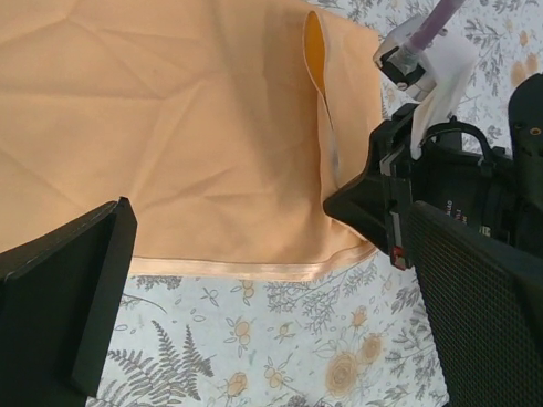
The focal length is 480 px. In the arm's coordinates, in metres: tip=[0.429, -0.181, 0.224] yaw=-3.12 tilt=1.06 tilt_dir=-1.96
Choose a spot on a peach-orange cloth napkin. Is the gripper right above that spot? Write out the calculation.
Peach-orange cloth napkin: pixel (91, 72)
Spot straight below the gripper: (91, 187)
Gap right in the picture ~ -0.003 m
Gap up in the picture ~ 0.077 m
Picture right, in the arm's axes = (cos(yaw), sin(yaw)) = (cos(-3.12), sin(-3.12)) = (-1.000, -0.022)
Picture up, in the arm's axes = (-sin(yaw), cos(yaw)) = (0.022, -1.000)
Move = gap right * picture right + gap up * picture up = -0.003 * (-1.000, -0.022) + 0.077 * (0.022, -1.000) = (0.005, -0.077) m
Goal = tip + move = (0.429, -0.181) + (0.005, -0.077) = (0.434, -0.258) m
Distance to move = sqrt(0.005**2 + (-0.077)**2) = 0.077 m
Lined up (within 0.02 m)? 0.077 >= 0.02, so no
